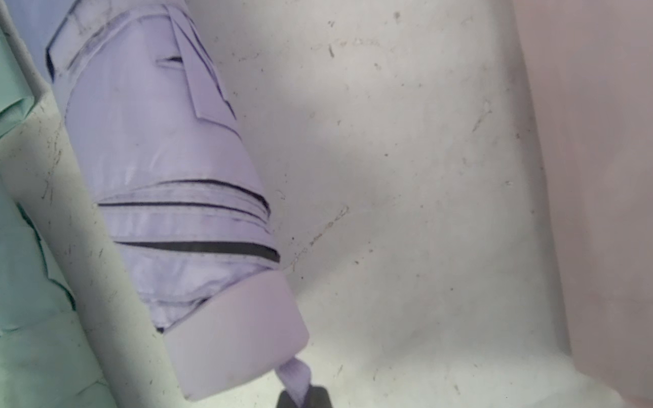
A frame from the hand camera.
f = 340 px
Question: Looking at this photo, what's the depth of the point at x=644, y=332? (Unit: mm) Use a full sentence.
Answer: From the lens, the point at x=644, y=332 is about 96 mm away.

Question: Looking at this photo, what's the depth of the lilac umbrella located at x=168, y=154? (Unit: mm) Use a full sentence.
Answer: From the lens, the lilac umbrella located at x=168, y=154 is about 95 mm away.

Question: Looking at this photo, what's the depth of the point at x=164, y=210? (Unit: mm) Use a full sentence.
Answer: From the lens, the point at x=164, y=210 is about 92 mm away.

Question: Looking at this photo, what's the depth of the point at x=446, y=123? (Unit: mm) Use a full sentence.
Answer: From the lens, the point at x=446, y=123 is about 143 mm away.

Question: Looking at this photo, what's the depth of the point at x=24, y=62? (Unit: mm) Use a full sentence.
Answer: From the lens, the point at x=24, y=62 is about 168 mm away.

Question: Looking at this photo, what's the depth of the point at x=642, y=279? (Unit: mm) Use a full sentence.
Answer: From the lens, the point at x=642, y=279 is about 96 mm away.

